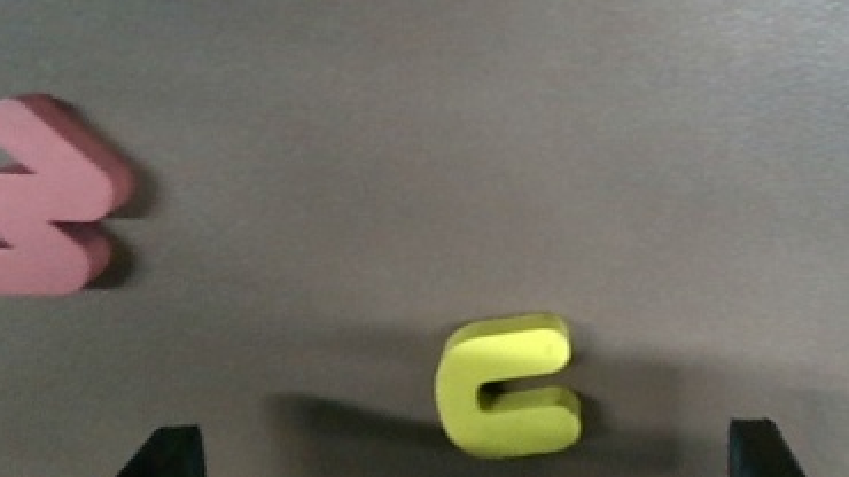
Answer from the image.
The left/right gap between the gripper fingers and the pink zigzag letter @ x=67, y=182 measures 7 centimetres left.
